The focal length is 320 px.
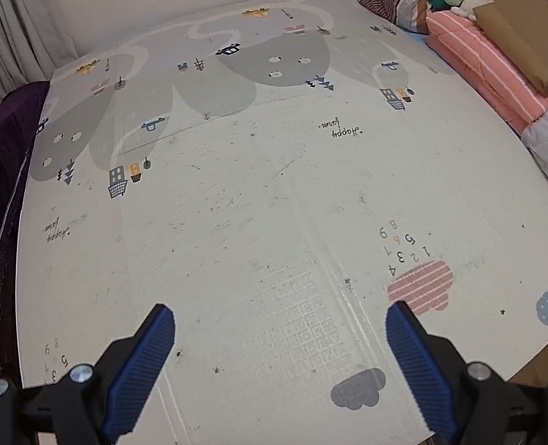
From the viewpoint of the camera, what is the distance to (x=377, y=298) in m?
0.603

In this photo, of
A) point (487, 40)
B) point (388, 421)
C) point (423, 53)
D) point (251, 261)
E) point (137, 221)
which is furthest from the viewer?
point (423, 53)

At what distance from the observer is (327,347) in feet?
1.841

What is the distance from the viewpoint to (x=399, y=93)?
90.2 cm

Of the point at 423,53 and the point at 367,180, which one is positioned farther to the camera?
the point at 423,53

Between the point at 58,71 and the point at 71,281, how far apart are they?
1.167 metres

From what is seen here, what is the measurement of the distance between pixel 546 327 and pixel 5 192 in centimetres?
155.8

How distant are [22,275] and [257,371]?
2.194 feet

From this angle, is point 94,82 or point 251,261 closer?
point 251,261

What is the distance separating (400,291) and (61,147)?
107.8 cm

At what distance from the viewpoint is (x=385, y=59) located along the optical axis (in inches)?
39.68

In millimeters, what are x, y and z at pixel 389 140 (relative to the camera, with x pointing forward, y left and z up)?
(803, -308, 219)

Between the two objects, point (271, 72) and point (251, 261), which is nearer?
point (251, 261)

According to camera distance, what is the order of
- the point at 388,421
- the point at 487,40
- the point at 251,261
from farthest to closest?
the point at 487,40 → the point at 251,261 → the point at 388,421

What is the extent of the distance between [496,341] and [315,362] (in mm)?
397

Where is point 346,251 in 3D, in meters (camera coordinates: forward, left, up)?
(0.657, -0.151, -0.059)

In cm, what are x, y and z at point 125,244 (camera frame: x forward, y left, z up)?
(68.2, 34.0, -5.0)

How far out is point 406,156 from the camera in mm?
777

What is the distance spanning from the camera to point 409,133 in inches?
32.19

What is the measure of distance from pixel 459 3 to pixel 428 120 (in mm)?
658

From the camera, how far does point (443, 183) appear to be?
73.4 centimetres

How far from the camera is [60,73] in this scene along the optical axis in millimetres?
1161

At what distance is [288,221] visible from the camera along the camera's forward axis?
0.697 metres
